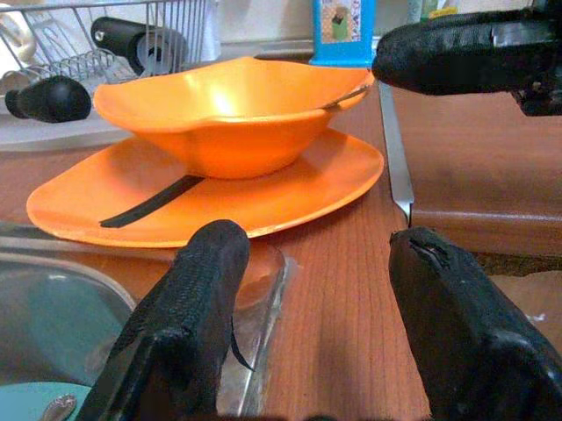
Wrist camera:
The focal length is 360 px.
quick q: the spot at 82,101 under 60 cm from the cam? Answer: yes
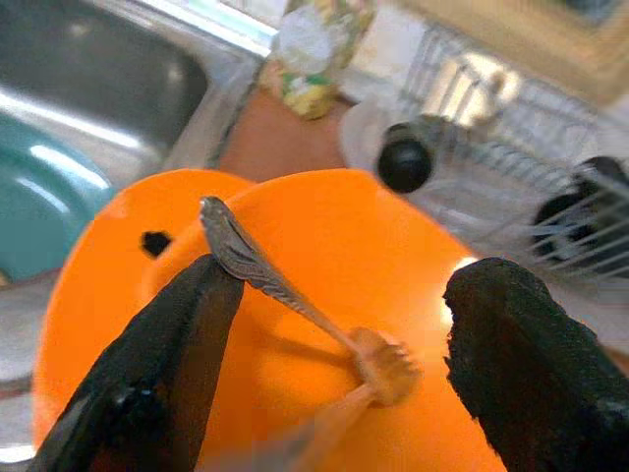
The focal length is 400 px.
quick q: the spot at 538,303 under 20 cm from the cam? Answer: yes
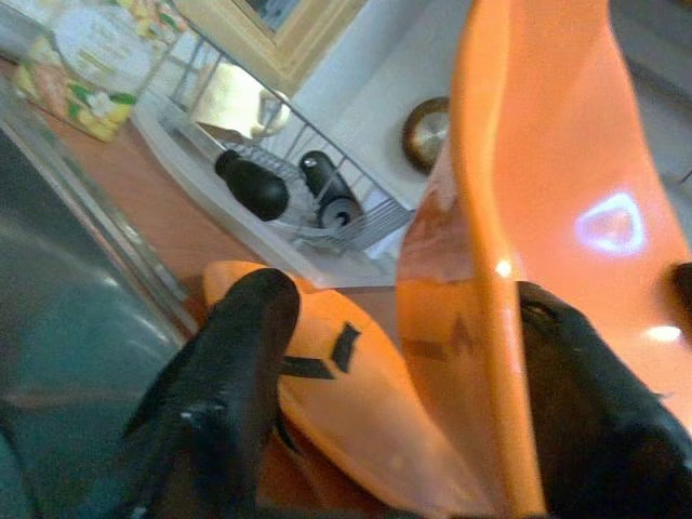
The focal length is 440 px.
quick q: the spot at 530,311 under 20 cm from the cam? Answer: yes
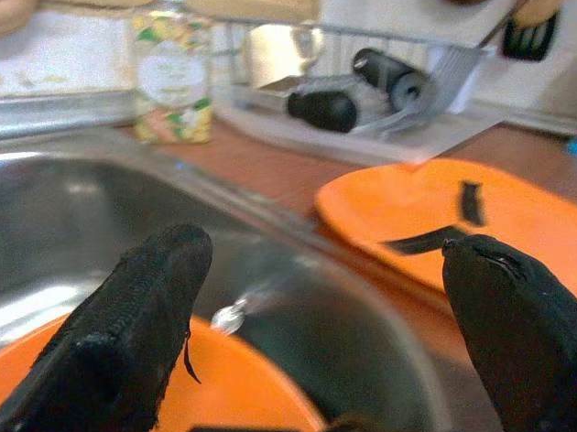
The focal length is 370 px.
quick q: the spot at 257,65 under 20 cm from the cam? Answer: no
